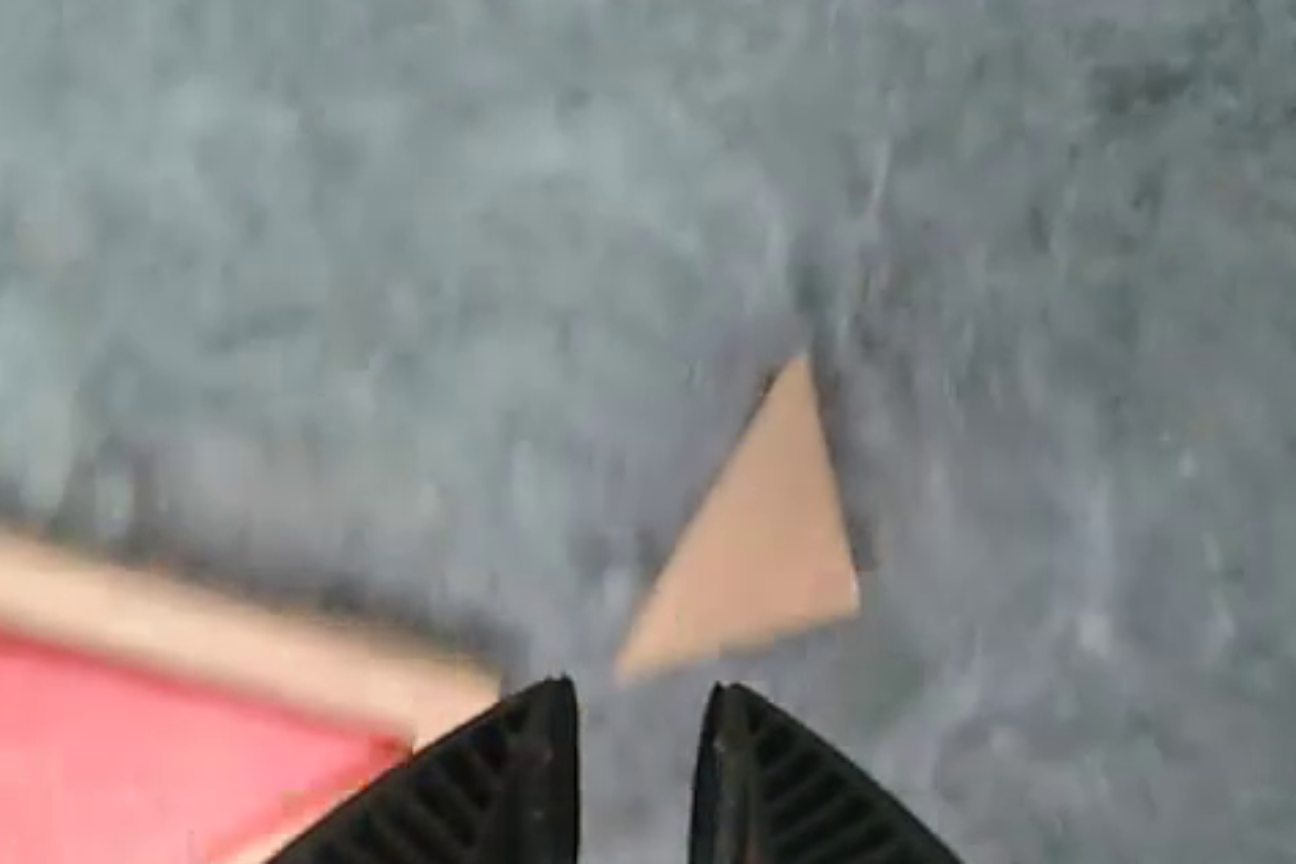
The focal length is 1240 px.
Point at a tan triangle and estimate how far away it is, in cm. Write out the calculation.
Location: (756, 542)
Endpoints: (700, 508), (857, 601)
Apparent size = √((857 - 700)² + (601 - 508)²) = 182 px
Real size ≈ 2.5 cm
Distance from the camera = focal length × real size / apparent size = 1240 × 2.5 / 182 = 17.0 cm
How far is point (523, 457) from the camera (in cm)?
17.2
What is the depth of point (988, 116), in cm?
16.2
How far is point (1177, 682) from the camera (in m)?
0.176
